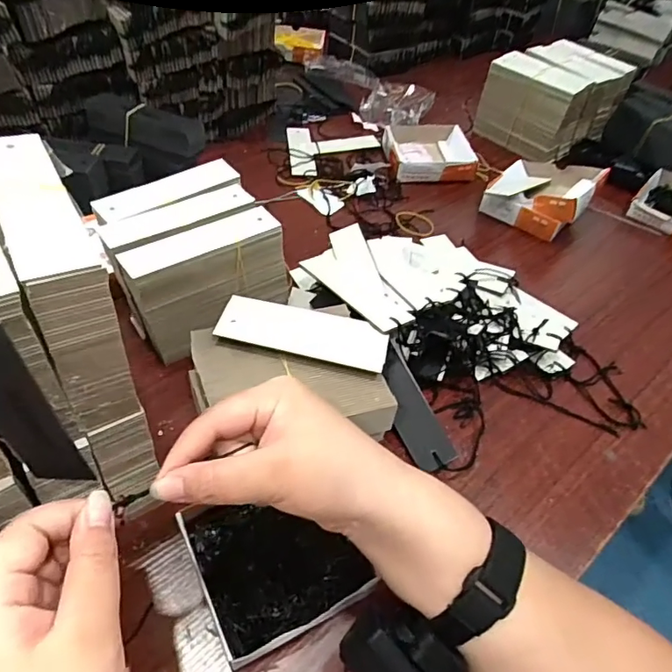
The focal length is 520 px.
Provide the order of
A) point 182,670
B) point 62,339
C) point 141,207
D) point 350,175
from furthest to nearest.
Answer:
1. point 350,175
2. point 141,207
3. point 182,670
4. point 62,339

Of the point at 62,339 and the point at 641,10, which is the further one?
the point at 641,10

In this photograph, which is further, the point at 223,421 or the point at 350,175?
the point at 350,175

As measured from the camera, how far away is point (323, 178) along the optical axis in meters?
0.690

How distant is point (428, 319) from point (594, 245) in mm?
341

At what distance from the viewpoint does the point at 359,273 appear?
48.2 cm

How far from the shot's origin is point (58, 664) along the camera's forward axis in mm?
192

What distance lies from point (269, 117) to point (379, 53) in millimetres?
280

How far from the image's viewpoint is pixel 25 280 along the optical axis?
0.215 meters

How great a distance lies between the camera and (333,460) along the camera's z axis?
257 mm

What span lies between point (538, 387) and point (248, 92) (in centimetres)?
54.7

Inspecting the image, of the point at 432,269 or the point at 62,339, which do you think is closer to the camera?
the point at 62,339

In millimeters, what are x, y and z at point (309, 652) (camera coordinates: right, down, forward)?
(-16, 194, 321)

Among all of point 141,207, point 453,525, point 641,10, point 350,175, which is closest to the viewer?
point 453,525

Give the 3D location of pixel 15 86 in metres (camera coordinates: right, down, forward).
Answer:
(-0.325, -0.253, 0.530)

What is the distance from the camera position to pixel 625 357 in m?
0.516

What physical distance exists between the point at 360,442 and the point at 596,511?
0.242m

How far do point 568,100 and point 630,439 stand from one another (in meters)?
0.488

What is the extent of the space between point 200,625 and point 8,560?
14.8 centimetres

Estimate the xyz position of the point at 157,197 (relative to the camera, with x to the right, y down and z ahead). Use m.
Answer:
(-0.152, -0.118, 0.447)

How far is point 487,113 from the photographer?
0.808 metres

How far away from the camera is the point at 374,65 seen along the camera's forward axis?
0.915 metres

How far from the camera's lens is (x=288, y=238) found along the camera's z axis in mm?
602
